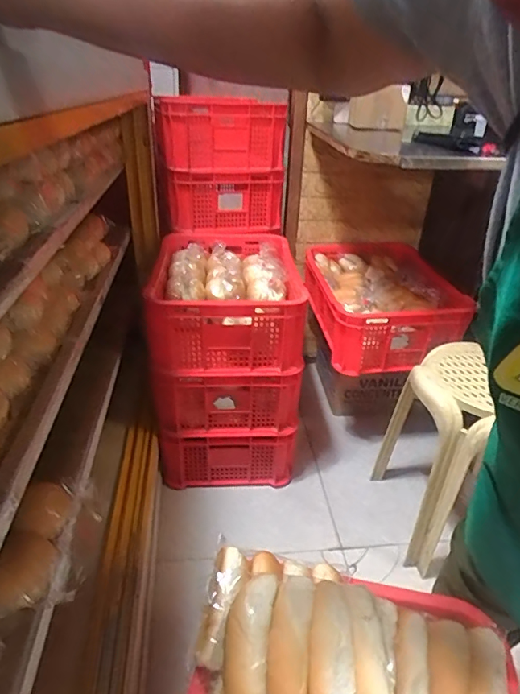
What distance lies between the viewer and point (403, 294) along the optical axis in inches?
51.59

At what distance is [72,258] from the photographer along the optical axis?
855 mm

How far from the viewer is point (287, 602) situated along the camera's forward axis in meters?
0.512

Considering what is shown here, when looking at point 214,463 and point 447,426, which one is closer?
point 447,426

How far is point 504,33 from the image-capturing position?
0.222 m

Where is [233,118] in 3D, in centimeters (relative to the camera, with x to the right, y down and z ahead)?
(-7.3, -61.7, 125.3)

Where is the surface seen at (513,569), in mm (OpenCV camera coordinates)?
(282, 247, 515)

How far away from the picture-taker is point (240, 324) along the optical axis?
1012 millimetres

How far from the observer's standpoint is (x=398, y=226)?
1.491m

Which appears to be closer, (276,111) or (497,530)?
(497,530)

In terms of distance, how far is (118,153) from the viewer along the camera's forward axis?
112.4 cm

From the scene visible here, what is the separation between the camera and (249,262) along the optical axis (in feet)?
4.217

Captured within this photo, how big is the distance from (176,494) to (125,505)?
0.261 metres

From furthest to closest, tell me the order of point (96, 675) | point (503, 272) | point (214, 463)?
1. point (214, 463)
2. point (96, 675)
3. point (503, 272)

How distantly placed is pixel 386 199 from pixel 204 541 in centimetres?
112.9

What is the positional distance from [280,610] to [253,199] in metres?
1.132

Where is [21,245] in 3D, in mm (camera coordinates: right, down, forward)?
(-287, -121, 557)

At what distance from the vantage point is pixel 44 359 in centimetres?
66.5

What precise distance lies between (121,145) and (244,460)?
83.4 centimetres

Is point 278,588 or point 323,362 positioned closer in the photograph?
point 278,588

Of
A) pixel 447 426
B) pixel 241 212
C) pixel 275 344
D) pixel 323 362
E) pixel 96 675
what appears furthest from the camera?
pixel 323 362

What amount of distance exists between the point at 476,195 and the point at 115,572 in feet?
4.145

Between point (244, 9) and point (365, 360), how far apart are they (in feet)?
3.109
